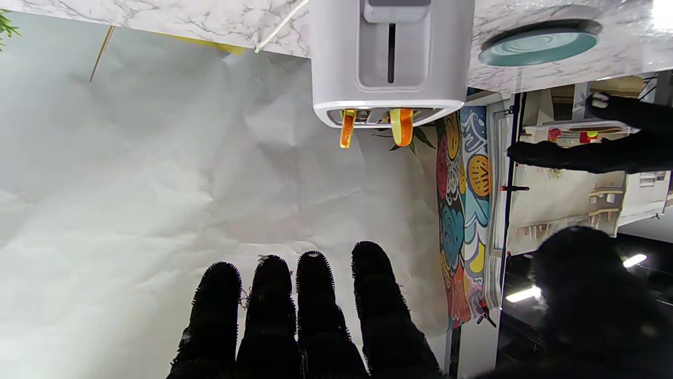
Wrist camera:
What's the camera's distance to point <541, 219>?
2.664 meters

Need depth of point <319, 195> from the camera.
0.959 meters

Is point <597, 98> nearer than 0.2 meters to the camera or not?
Nope

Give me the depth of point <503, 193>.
1.312 meters

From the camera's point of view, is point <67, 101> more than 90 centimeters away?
Nope

